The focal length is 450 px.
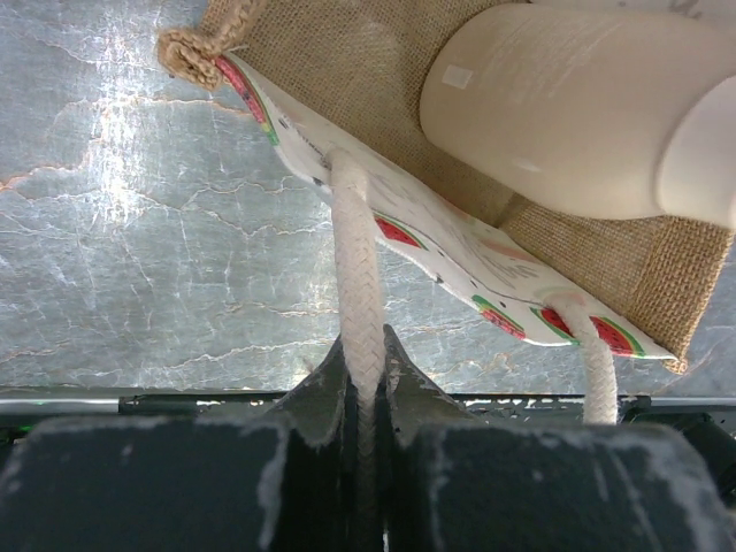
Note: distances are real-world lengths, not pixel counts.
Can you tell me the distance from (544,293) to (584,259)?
40 mm

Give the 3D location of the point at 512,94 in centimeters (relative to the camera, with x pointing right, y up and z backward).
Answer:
(5.6, 7.3, -18.2)

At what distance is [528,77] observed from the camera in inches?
6.88

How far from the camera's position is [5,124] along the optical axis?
20.4 centimetres

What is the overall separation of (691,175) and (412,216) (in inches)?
3.55

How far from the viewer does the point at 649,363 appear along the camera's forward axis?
0.435 meters

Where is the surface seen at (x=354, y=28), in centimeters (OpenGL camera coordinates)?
(-1.0, 12.6, -22.8)

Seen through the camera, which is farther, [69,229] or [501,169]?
[69,229]

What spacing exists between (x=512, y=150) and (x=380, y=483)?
0.477 ft

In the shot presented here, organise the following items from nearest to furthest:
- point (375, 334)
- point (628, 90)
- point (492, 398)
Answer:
point (375, 334), point (628, 90), point (492, 398)

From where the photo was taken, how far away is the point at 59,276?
0.240 m

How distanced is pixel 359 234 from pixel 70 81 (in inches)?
7.35

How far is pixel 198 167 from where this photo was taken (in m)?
0.237

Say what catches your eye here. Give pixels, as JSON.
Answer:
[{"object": "bag", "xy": [460, 246]}]

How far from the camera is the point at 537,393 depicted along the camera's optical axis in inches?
15.91

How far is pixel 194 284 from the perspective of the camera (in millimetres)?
265

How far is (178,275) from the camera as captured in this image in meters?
0.260

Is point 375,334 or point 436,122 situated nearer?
point 375,334
